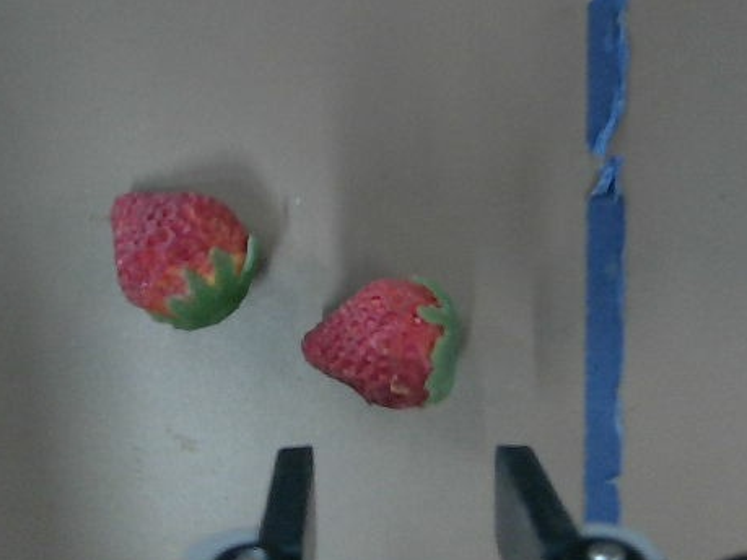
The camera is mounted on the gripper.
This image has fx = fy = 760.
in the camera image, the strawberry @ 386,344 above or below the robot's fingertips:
Above.
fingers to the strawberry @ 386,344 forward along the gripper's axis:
1.2 centimeters.
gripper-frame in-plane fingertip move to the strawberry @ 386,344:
0.4 centimeters left, 2.9 centimeters up.
